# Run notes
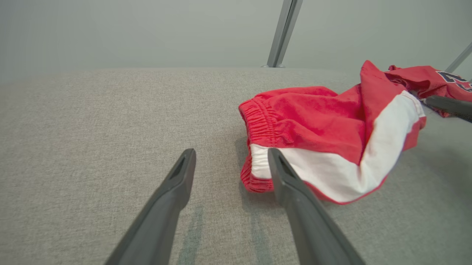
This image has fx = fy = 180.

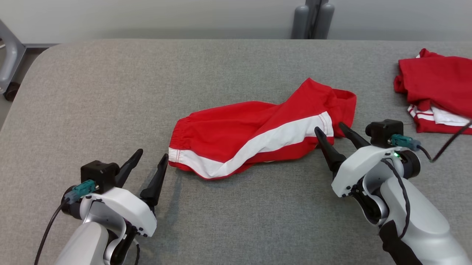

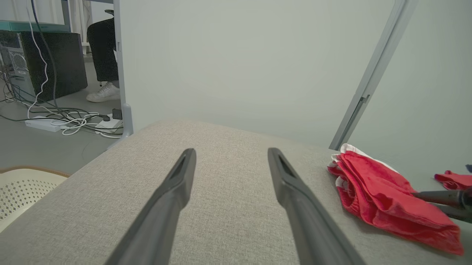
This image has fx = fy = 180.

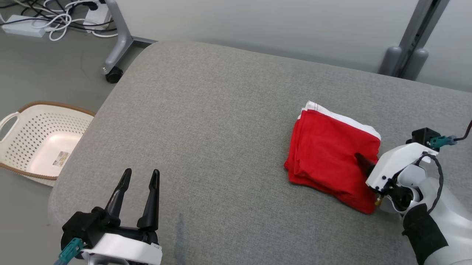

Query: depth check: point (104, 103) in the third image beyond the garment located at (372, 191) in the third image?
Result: Yes
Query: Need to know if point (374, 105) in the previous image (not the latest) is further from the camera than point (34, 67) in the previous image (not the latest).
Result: No
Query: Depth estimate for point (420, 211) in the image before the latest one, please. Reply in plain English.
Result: I'd say 9.0 inches.
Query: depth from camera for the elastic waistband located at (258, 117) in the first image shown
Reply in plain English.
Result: It's about 5.3 inches away.
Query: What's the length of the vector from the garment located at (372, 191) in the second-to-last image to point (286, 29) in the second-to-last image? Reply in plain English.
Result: I get 23.7 inches.
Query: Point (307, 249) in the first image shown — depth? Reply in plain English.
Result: About 2.2 inches from the camera.
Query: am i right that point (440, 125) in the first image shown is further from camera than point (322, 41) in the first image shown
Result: No
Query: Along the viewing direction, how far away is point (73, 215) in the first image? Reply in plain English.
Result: Maybe 5.5 inches.
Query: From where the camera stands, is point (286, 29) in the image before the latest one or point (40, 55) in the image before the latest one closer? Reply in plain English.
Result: Point (286, 29) in the image before the latest one is in front.
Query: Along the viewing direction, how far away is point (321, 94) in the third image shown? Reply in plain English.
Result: Around 28.0 inches.
